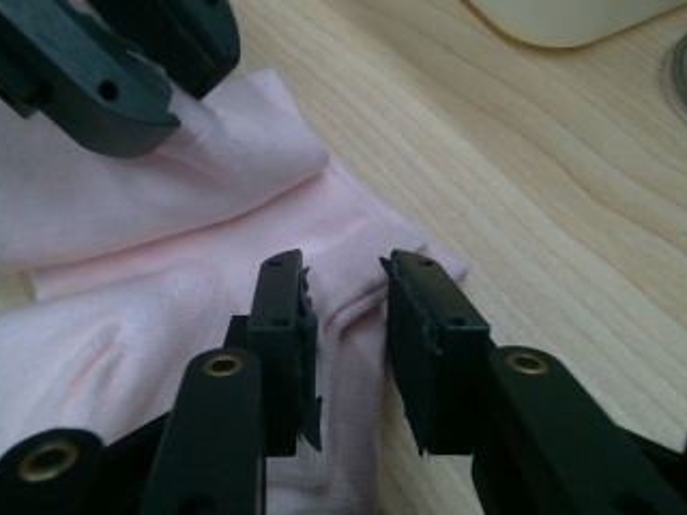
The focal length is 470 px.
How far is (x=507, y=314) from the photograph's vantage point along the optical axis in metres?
0.121

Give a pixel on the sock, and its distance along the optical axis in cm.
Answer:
(172, 312), 9.0 cm

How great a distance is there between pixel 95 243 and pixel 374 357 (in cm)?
6.9

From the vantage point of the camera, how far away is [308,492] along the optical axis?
87 millimetres

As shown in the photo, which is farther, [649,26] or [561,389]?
[649,26]

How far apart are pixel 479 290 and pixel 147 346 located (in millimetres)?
82

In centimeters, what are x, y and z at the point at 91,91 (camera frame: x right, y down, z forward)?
(-3.8, -2.5, 6.8)

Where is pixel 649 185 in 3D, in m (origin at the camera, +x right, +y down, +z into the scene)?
(0.089, -0.021, 0.143)

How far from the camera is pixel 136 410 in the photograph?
8.1cm

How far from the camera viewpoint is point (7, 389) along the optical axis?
3.15 inches

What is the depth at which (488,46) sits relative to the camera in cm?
16.6

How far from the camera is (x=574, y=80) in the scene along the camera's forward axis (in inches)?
6.35

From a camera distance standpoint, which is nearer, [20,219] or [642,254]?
[20,219]

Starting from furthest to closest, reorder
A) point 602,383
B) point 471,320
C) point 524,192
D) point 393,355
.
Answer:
point 524,192
point 602,383
point 393,355
point 471,320

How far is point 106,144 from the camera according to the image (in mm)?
77

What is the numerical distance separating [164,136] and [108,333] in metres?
0.038

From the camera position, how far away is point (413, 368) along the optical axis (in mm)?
74
